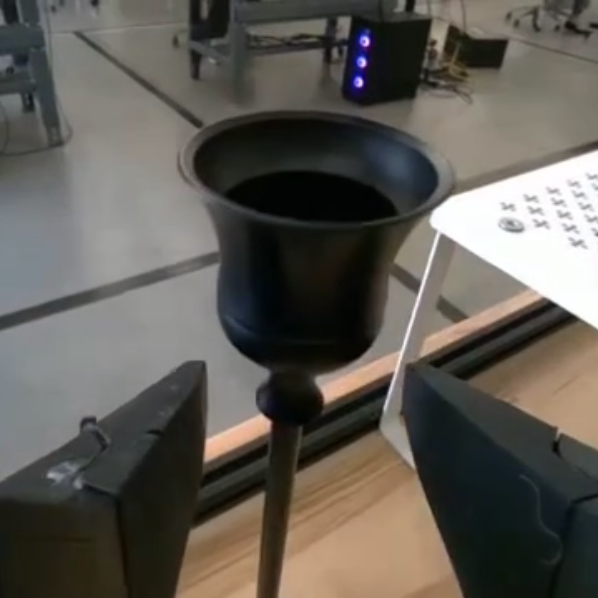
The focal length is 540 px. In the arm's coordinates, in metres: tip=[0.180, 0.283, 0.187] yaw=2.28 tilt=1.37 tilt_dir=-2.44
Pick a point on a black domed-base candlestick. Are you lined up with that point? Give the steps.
Black domed-base candlestick: at (319, 183)
Where the gripper would land if lowered vertically: (309, 398)
Error right in the image ≈ 0.001 m
Error up in the image ≈ 0.021 m
Image right, in the arm's axes = (cos(yaw), sin(yaw)) = (cos(2.28), sin(2.28)) = (-0.651, 0.759)
Image up, in the arm's axes = (-sin(yaw), cos(yaw)) = (-0.759, -0.651)
Move = error right · image right + error up · image up = 0.001 · (-0.651, 0.759) + 0.021 · (-0.759, -0.651) = (-0.017, -0.013) m
Target = tip + move = (0.180, 0.283) + (-0.017, -0.013) = (0.163, 0.270) m
Distance to move = √((-0.017)² + (-0.013)²) = 0.021 m
Lined up (within 0.02 m)? 0.021 ≥ 0.02, so no
